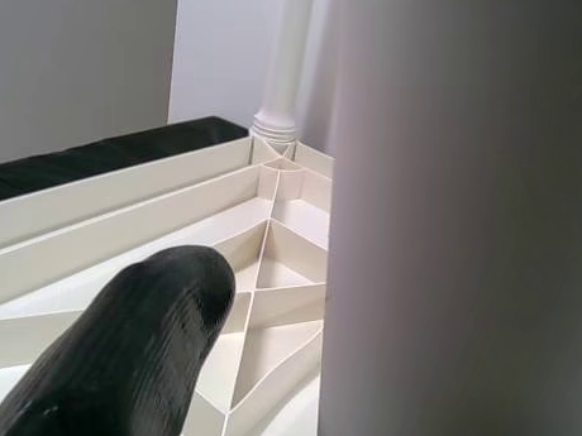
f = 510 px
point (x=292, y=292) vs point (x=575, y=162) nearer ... Point (x=575, y=162).
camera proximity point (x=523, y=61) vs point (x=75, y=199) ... Point (x=523, y=61).
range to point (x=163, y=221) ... 429mm.
